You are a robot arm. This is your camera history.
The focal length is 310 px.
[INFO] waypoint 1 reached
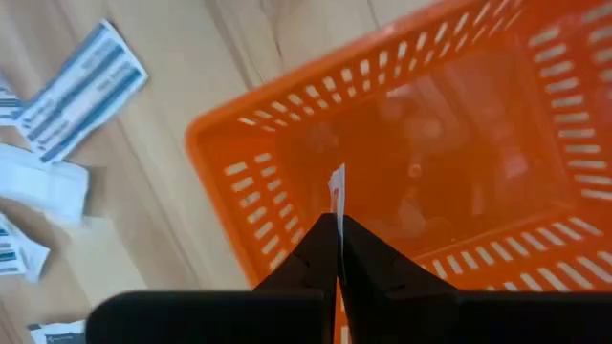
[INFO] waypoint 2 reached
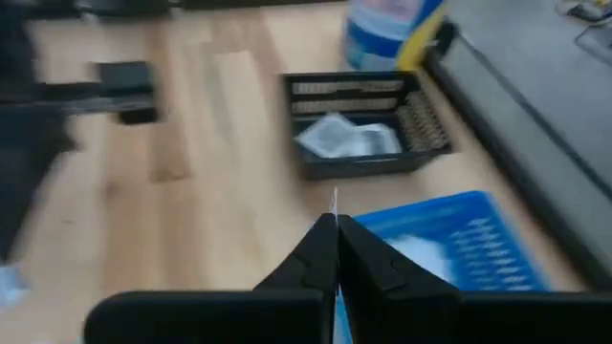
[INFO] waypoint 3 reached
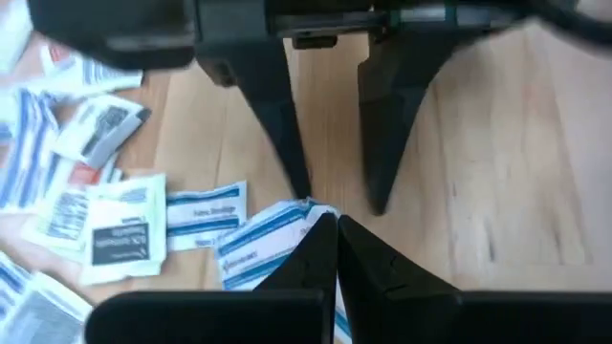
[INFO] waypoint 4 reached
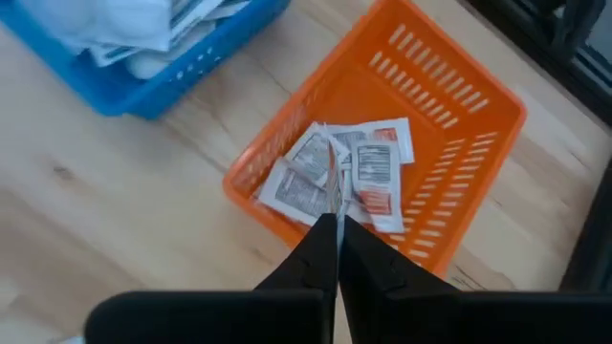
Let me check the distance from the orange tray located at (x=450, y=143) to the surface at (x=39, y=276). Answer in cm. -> 27.0
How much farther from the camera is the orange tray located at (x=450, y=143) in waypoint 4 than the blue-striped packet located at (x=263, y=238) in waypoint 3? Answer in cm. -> 7.0
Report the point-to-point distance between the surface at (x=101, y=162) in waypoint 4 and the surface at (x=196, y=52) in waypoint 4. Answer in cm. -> 9.0
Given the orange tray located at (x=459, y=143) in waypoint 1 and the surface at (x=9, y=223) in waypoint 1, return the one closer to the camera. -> orange tray located at (x=459, y=143) in waypoint 1
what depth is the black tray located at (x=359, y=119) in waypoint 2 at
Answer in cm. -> 36.1
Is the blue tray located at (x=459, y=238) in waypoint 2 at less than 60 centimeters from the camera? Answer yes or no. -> yes
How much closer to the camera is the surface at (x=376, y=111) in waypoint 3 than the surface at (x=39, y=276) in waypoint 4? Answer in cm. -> 2.8
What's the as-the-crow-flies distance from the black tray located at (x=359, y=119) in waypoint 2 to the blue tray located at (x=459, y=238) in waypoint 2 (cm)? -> 16.4
